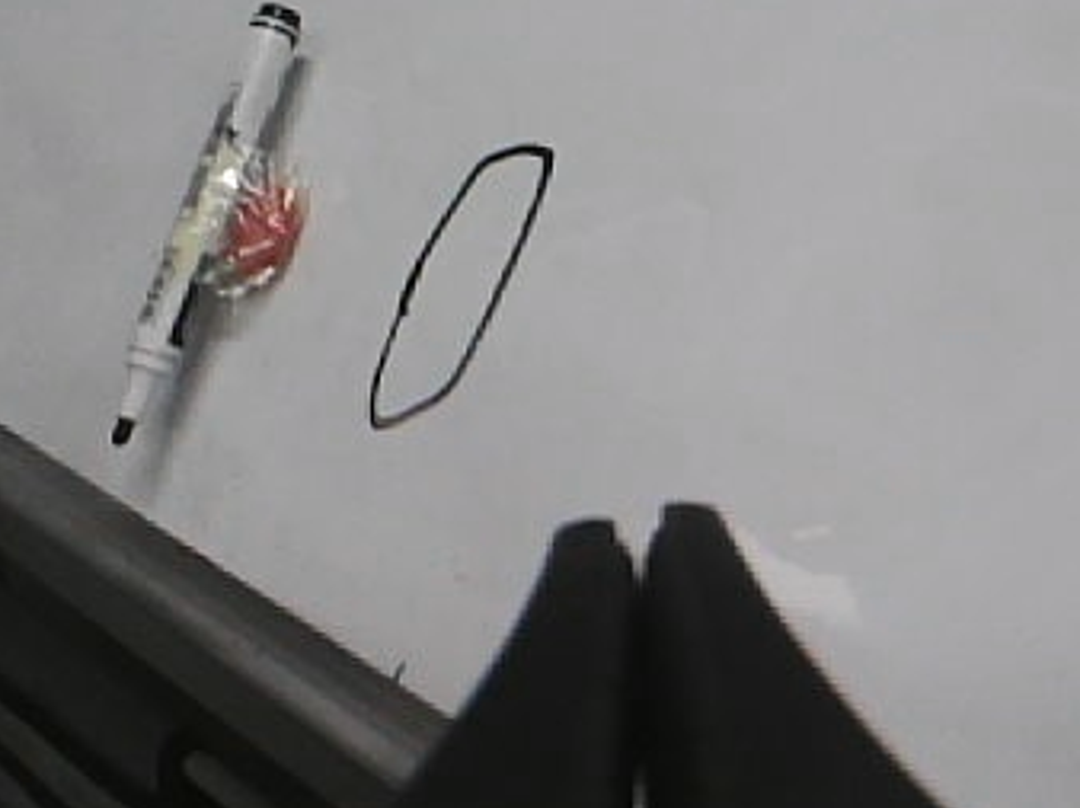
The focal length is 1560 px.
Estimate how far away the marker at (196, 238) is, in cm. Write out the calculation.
Real size ≈ 13.6 cm
Edge pixels: (119, 446), (283, 6)
Size in pixels = √((283 - 119)² + (446 - 6)²) = 470 px
Depth = focal length · real size / size in pixels = 1560 · 13.6 / 470 = 45.1 cm
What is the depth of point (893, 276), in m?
0.340
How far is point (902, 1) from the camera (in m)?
0.364
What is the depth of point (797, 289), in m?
0.353
